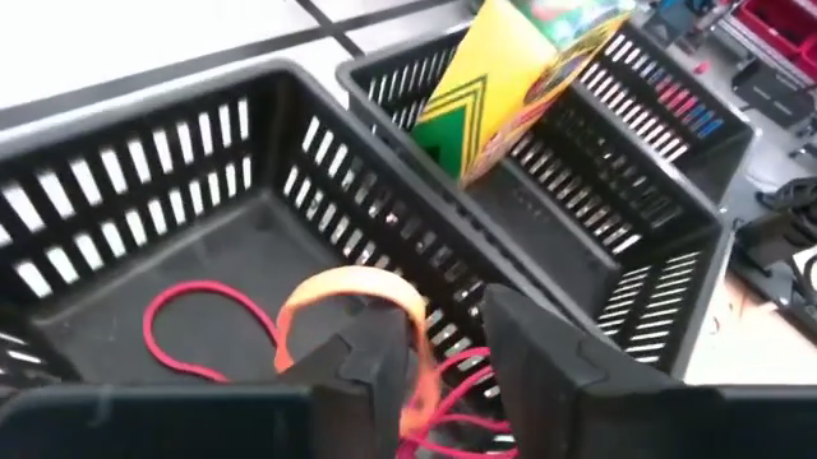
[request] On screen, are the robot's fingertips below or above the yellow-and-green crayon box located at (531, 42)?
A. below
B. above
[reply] A. below
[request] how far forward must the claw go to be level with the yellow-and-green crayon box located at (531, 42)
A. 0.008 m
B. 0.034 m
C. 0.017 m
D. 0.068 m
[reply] B. 0.034 m
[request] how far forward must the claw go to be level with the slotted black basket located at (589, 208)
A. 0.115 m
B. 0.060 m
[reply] A. 0.115 m
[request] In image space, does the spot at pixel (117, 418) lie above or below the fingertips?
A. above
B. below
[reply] B. below
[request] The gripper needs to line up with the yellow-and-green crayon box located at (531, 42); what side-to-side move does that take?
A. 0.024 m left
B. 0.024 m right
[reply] B. 0.024 m right
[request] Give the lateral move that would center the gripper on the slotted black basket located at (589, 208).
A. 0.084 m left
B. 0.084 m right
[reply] B. 0.084 m right
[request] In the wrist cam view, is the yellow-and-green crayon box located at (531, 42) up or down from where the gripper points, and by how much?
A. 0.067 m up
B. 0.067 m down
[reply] A. 0.067 m up
